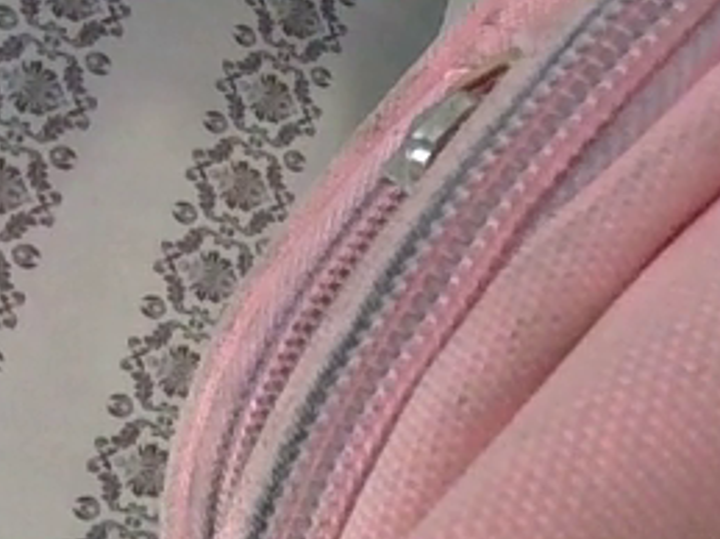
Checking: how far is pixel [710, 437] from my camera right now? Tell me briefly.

Around 6.7 cm.

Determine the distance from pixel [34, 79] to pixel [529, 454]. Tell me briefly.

Just about 58.9 cm.

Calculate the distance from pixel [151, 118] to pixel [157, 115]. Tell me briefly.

Around 0.4 cm, point to point.

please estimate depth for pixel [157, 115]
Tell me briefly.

Pixel [157, 115] sits about 64.9 cm away.

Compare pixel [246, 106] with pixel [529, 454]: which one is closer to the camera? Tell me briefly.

Looks like pixel [529, 454].

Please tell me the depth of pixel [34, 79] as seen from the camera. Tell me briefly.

61.4 cm.

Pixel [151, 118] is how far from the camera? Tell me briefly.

It's about 64.7 cm away.

